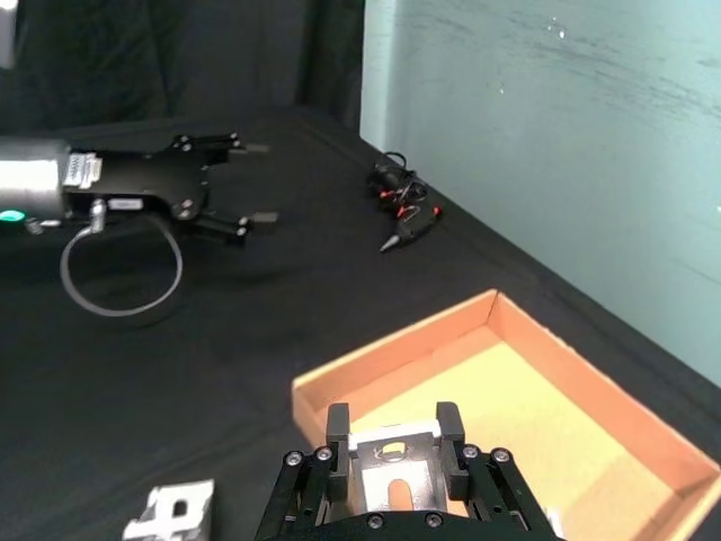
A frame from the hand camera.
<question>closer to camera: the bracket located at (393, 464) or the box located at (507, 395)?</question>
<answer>Between the bracket located at (393, 464) and the box located at (507, 395), the lens is nearest to the bracket.</answer>
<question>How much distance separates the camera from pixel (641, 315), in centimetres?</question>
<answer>Along the camera's viewing axis, pixel (641, 315) is 70.0 centimetres out.</answer>
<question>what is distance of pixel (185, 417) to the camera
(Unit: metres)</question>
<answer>From where the picture was taken, pixel (185, 417) is about 0.310 metres away.</answer>
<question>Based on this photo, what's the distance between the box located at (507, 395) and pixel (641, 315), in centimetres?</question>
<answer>Taking depth into account, the box located at (507, 395) and pixel (641, 315) are 48.1 centimetres apart.</answer>
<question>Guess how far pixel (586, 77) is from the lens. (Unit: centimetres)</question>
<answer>The distance from the camera to pixel (586, 77) is 66.9 centimetres.</answer>
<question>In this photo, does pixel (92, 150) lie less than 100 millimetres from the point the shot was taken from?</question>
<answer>no</answer>
